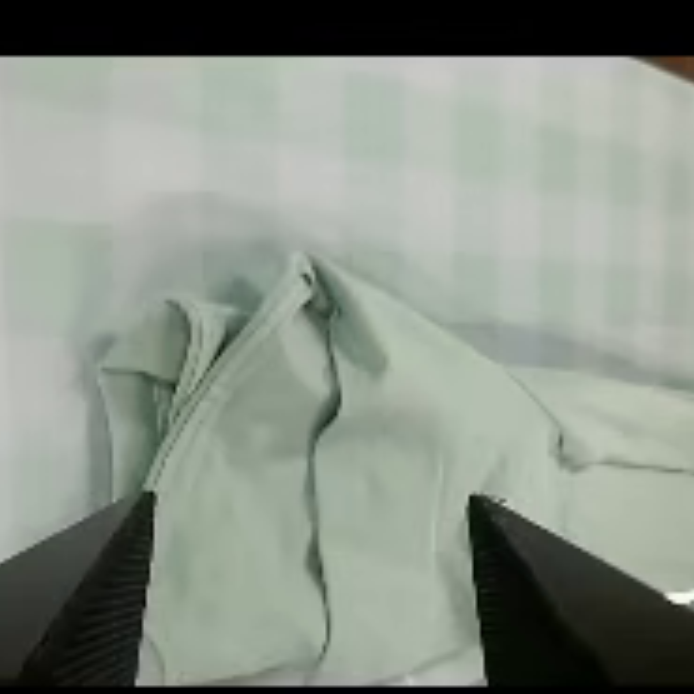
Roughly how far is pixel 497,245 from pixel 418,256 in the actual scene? roughly 6.2 centimeters
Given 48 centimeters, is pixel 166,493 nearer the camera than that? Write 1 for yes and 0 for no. 1
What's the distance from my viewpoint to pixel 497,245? roughly 47.0 centimeters
